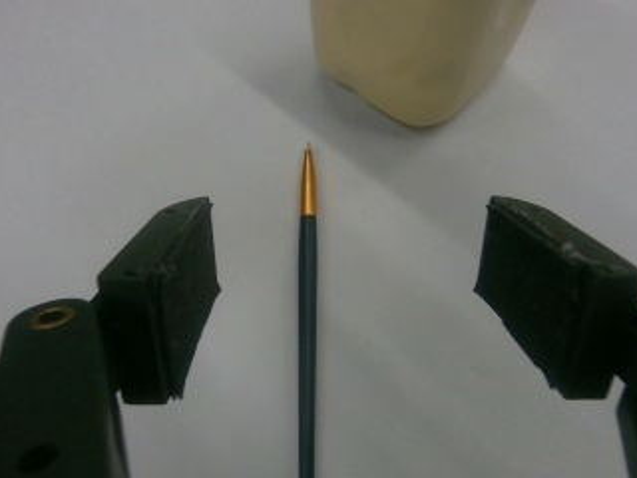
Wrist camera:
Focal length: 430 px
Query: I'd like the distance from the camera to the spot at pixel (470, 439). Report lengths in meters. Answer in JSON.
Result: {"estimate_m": 0.151}
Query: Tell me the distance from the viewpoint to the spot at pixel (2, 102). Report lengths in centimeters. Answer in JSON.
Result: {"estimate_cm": 23.1}
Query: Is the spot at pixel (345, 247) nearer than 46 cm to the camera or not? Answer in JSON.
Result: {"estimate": true}
